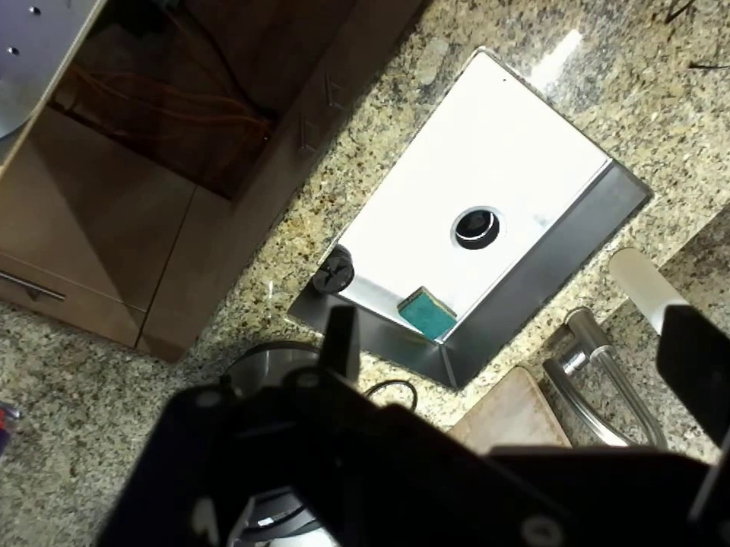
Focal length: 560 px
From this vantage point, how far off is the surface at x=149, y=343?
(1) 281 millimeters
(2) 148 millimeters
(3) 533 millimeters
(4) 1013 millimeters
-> (4)
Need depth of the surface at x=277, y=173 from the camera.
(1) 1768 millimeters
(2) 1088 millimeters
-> (2)
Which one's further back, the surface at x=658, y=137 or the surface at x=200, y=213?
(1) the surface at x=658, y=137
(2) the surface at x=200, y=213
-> (2)
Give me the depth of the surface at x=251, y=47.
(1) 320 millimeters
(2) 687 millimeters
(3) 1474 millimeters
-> (3)
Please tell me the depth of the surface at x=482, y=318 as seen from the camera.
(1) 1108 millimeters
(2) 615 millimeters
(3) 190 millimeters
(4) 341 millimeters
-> (1)
